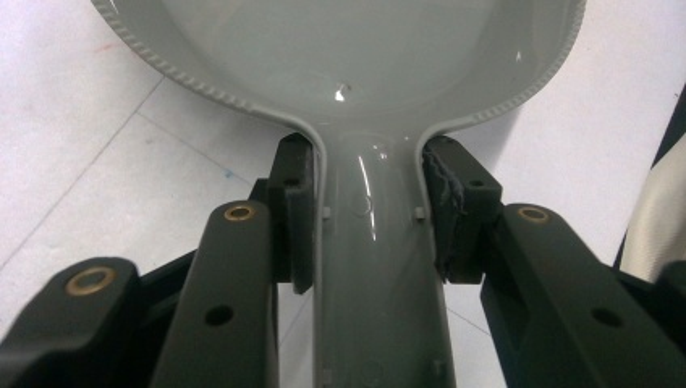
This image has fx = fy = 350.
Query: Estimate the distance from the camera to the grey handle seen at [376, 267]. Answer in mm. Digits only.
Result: 89
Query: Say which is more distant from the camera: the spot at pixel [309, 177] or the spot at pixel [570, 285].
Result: spot at pixel [309, 177]
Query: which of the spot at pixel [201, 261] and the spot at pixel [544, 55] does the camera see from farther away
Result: spot at pixel [544, 55]
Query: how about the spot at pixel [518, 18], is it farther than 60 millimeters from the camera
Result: yes
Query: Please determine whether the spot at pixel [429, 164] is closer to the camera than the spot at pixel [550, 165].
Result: yes
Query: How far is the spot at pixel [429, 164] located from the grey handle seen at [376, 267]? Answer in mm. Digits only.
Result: 31
